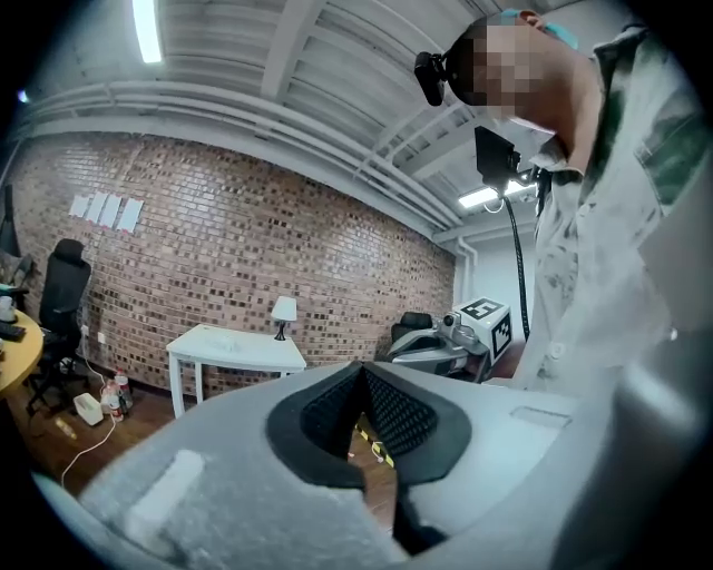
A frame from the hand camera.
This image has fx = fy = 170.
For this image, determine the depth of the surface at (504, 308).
20.0 centimetres

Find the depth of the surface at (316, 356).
154.8 centimetres

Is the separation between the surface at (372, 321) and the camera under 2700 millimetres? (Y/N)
Y

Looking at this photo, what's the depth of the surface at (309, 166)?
152.5 centimetres

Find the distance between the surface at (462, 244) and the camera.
221.1 centimetres

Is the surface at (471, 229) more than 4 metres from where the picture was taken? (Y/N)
N

